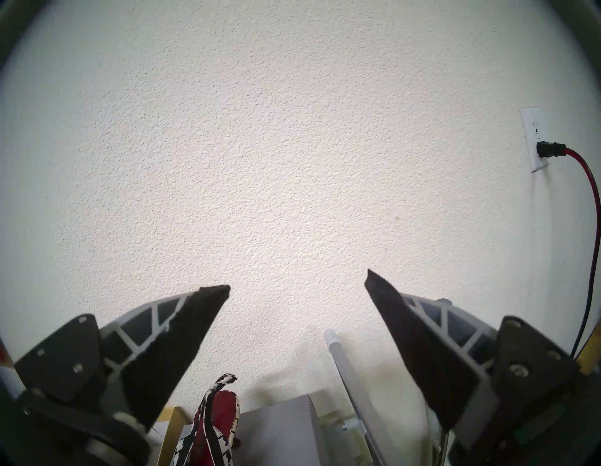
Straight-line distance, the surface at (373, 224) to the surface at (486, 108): 26.5 cm.
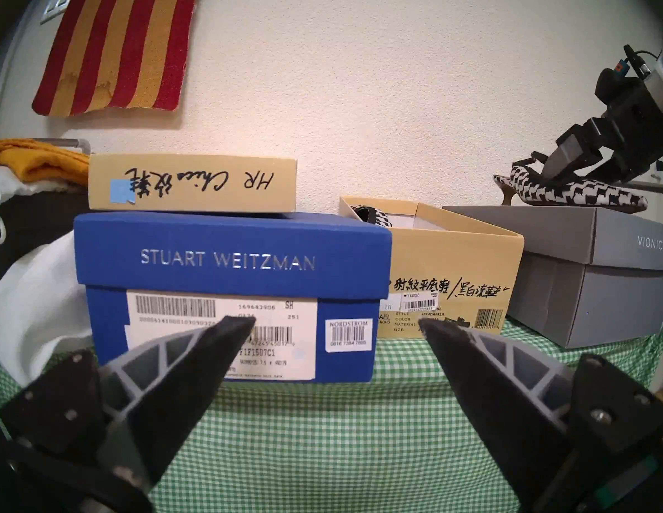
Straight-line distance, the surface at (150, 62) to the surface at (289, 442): 59.5 cm.
